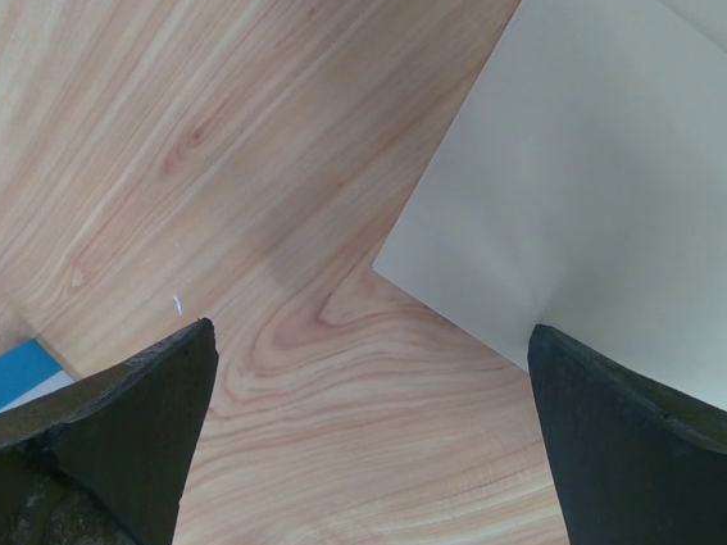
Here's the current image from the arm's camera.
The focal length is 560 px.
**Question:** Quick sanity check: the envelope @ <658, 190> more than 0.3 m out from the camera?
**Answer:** no

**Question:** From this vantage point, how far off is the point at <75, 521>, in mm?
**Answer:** Its depth is about 80 mm.

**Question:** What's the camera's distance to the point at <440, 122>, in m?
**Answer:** It's roughly 0.139 m from the lens.

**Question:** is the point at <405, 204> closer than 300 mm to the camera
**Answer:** yes

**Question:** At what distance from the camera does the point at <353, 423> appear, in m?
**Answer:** It's 0.190 m away.

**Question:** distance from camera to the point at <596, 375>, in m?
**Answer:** The point at <596, 375> sits about 0.106 m away.

